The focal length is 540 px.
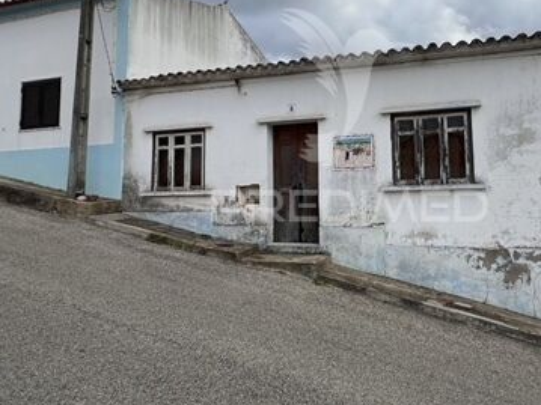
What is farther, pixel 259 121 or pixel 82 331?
pixel 259 121

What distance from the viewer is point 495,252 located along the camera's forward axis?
284 inches

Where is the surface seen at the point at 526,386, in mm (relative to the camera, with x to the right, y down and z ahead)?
(2372, 1705, 4827)

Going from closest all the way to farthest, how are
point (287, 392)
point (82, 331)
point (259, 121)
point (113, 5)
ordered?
point (287, 392)
point (82, 331)
point (259, 121)
point (113, 5)

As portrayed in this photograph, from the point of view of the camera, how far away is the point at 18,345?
4.76m

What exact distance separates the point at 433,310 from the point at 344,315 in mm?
1202

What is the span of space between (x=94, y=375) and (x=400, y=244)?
15.9 feet

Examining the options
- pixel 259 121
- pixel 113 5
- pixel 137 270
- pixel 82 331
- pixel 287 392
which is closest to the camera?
pixel 287 392

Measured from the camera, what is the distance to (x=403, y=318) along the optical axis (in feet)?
21.1

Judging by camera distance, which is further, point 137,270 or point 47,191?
point 47,191

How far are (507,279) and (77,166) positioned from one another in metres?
7.82

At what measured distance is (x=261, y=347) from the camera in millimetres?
5138

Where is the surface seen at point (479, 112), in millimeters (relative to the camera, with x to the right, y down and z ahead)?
(2997, -1289, 7283)

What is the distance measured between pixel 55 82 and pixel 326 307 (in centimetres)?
812

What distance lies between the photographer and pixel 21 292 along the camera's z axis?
6.01 metres

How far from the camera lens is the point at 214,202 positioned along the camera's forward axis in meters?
9.47

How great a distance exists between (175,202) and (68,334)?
4925 millimetres

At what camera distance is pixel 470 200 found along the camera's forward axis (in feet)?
24.1

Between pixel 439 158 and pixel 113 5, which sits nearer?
pixel 439 158

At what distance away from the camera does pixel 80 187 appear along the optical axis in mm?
10675

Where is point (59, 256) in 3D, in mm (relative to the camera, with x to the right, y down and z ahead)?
(-2666, 672, 7482)

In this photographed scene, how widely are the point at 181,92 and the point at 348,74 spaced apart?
10.5ft

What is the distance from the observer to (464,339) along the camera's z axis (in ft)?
19.3
